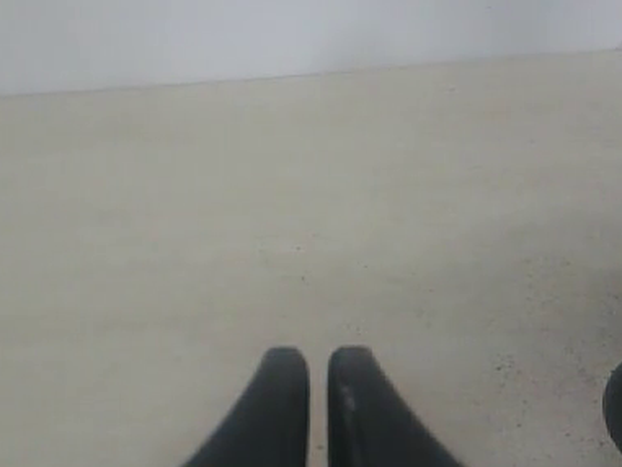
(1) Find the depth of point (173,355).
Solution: 386 mm.
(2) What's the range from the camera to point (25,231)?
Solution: 478 mm.
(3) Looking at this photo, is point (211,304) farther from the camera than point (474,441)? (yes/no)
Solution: Yes.
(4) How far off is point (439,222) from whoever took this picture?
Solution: 471 mm.
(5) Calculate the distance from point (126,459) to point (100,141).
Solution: 290 mm.
